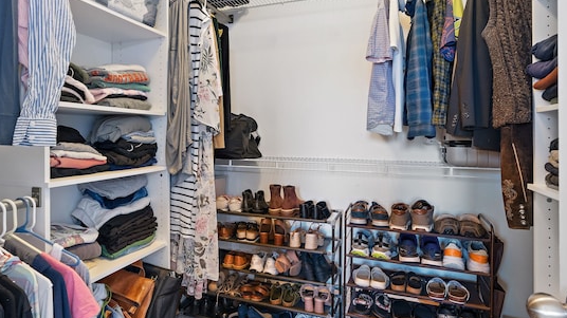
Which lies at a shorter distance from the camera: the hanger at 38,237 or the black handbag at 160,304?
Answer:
hanger
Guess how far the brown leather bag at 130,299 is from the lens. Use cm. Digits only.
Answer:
139.2
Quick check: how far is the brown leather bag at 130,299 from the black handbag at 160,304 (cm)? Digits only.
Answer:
11.0
